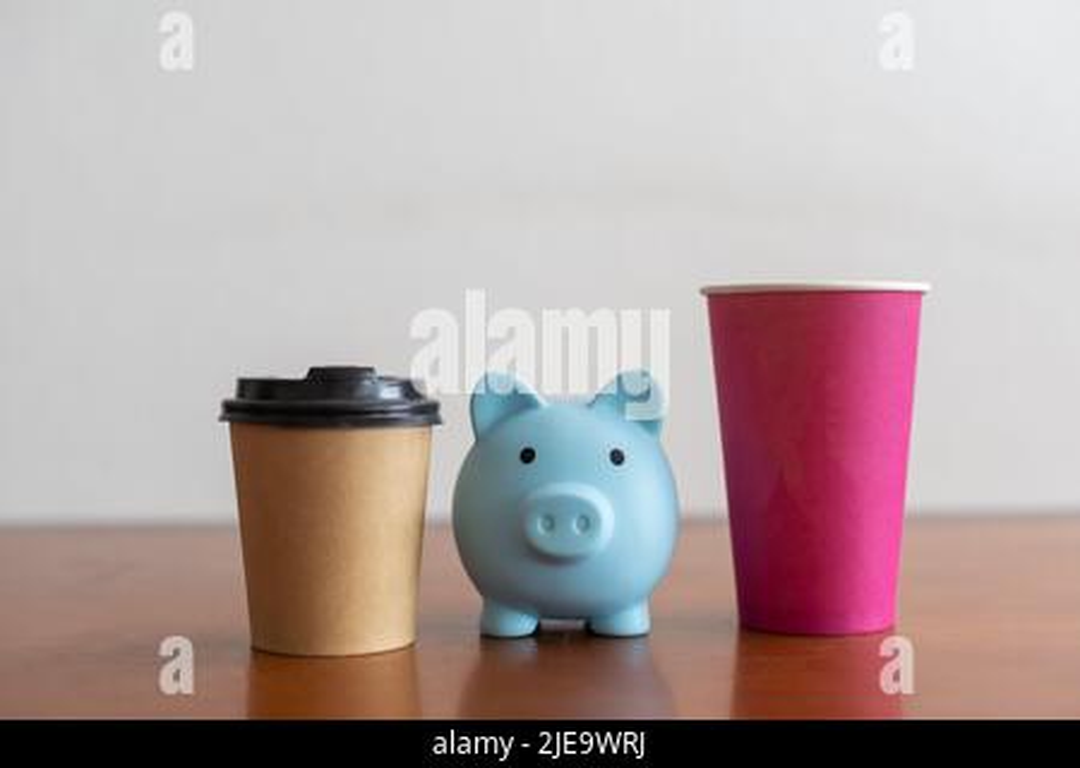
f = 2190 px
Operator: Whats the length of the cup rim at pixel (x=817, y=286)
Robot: 9.0 centimetres.
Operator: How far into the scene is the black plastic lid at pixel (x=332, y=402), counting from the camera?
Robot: 82.6 centimetres.
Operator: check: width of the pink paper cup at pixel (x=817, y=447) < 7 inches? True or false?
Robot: True.
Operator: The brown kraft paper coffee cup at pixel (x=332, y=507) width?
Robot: 7.0 centimetres.
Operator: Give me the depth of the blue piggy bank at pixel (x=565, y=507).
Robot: 84.3 centimetres.
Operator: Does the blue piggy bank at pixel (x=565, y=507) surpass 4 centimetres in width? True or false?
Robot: True.
